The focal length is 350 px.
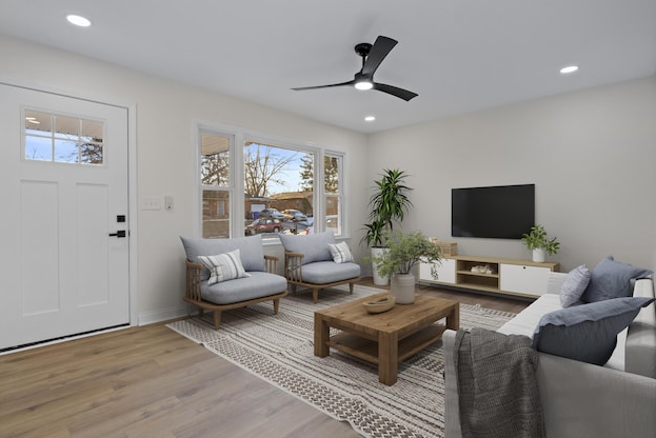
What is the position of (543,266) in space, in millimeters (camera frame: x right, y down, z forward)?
(2631, 584, 4261)

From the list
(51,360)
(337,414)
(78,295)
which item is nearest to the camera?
(337,414)

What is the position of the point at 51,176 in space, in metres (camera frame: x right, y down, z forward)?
(-2.45, -0.38, 3.08)

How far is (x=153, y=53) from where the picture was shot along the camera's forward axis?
3.22 meters

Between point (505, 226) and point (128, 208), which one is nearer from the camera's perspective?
point (128, 208)

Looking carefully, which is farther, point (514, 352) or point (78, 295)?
point (78, 295)

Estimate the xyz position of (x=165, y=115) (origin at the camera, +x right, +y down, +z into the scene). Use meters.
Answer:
(-1.78, -1.14, 3.82)

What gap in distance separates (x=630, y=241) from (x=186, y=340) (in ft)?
16.0

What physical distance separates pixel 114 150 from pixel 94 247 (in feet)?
3.20

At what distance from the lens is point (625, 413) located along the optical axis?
1.29m

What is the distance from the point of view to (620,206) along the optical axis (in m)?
4.04

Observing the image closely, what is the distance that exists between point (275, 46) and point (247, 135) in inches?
66.6

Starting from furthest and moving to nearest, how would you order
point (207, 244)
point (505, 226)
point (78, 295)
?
point (505, 226) → point (207, 244) → point (78, 295)

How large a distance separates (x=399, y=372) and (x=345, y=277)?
7.33 ft

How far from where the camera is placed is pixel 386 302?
9.28 ft

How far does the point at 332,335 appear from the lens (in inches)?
130

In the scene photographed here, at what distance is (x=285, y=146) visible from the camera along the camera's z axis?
17.1ft

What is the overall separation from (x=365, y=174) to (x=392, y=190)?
84cm

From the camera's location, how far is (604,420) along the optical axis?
4.34ft

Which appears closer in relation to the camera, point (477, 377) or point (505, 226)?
point (477, 377)

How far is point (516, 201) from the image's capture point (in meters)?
4.79

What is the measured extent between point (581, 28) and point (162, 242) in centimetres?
436

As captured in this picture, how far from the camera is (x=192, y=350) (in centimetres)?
295
